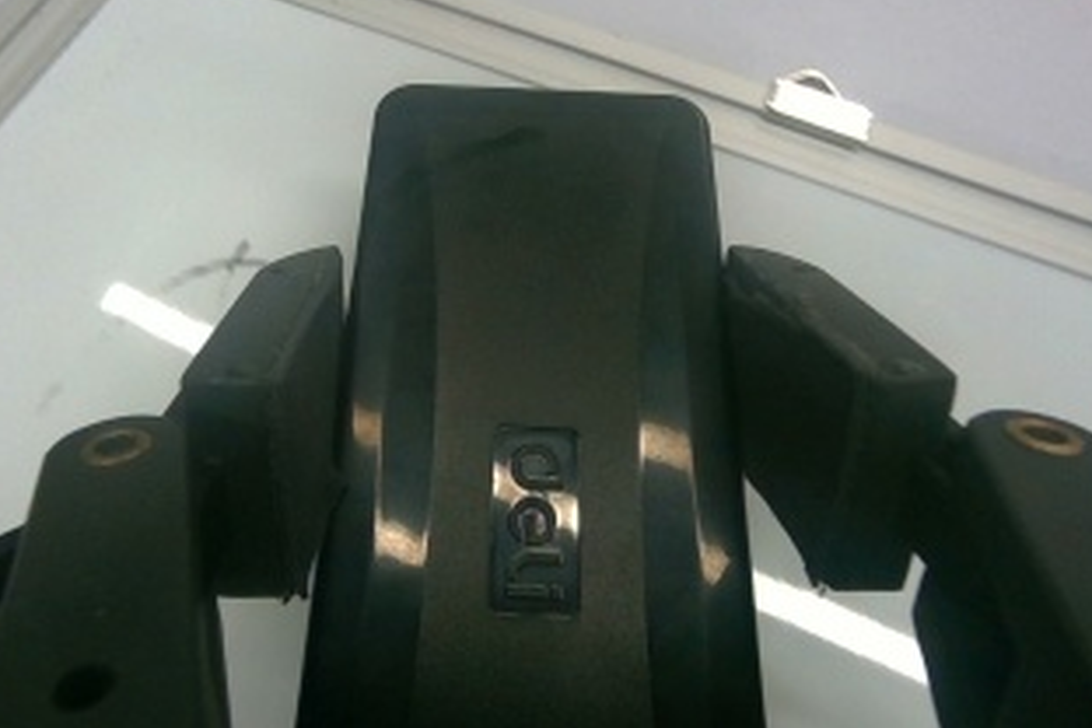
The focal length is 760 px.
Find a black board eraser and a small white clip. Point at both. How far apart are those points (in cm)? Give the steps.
Black board eraser: pixel (533, 421), depth: about 8.4 cm
Small white clip: pixel (820, 99), depth: about 14.5 cm
Gap across the image: about 8.0 cm
Depth gap = 14.5 - 8.4 = 6.1 cm
Total distance = sqrt(gap across the image^2 + depth gap^2) = sqrt(8.0^2 + 6.1^2) = 10.1 cm
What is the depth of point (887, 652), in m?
0.109
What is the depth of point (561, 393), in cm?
8.6
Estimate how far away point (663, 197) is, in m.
0.098
